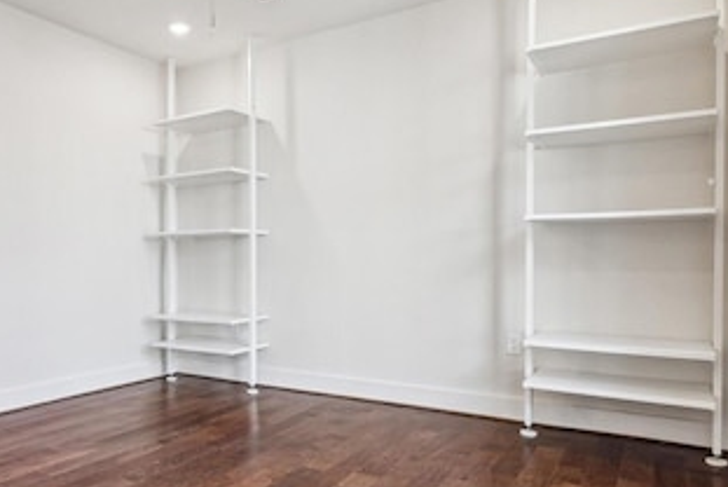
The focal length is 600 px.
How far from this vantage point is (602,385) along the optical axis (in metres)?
3.28

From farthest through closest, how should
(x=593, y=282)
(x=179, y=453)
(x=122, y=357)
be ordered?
(x=122, y=357), (x=593, y=282), (x=179, y=453)

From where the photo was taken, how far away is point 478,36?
154 inches

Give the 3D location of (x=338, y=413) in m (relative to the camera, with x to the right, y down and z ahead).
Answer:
(-0.20, 1.05, 3.68)

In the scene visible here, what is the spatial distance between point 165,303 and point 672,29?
3659mm

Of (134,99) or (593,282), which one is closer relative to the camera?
(593,282)

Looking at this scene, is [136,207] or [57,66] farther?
[136,207]

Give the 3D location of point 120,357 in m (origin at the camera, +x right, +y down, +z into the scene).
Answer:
(-1.88, 0.87, 4.23)

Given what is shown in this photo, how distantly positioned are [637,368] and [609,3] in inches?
77.1

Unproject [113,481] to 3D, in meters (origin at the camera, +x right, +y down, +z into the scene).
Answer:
(-1.08, 1.03, 2.34)

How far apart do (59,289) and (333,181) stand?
205 centimetres

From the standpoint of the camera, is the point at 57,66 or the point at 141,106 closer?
the point at 57,66

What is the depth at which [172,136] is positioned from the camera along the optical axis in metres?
4.77

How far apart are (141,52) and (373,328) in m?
2.77

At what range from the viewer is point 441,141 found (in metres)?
3.97

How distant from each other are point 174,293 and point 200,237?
1.68 feet

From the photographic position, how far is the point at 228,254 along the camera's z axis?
4571 millimetres

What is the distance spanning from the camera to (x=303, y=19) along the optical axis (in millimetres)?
4103

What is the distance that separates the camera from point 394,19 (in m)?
4.14

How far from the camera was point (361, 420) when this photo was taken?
3.55 meters

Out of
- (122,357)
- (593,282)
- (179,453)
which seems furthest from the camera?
(122,357)

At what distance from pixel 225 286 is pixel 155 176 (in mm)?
1069

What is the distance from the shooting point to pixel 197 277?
4.68 metres
